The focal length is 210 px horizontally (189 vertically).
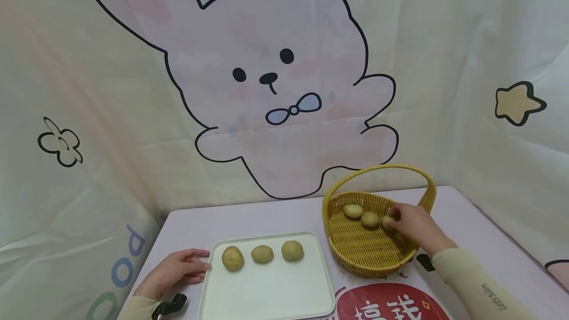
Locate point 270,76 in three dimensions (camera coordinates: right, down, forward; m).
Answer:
(-0.027, -0.242, 0.528)

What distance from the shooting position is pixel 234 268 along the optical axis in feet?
1.69

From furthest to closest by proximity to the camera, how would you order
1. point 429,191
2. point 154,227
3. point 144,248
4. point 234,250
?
point 154,227
point 144,248
point 234,250
point 429,191

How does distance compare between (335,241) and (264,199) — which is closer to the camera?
(335,241)

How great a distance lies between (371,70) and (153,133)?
624 mm

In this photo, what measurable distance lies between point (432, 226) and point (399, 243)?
0.462 ft

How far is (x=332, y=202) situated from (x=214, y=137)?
1.376 ft

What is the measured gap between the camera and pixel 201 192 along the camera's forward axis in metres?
0.71

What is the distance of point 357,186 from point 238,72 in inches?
21.77

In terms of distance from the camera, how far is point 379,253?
1.772 ft

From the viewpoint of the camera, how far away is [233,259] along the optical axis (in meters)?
0.52

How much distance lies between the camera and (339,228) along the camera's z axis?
61.2 cm

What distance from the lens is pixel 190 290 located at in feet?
1.66

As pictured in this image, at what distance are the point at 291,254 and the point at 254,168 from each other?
0.30 meters

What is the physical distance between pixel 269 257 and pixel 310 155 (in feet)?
1.11

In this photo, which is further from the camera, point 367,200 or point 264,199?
point 264,199

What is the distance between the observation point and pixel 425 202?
0.49 meters

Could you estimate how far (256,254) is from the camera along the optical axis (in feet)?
1.75

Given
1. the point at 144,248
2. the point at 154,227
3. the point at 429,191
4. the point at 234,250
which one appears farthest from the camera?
the point at 154,227

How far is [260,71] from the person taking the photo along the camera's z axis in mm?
521

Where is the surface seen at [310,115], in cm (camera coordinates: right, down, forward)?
(8.3, -14.4, 58.3)

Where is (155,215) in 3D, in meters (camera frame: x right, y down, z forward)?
(-0.455, 0.213, 0.744)

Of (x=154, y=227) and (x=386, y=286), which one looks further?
(x=154, y=227)
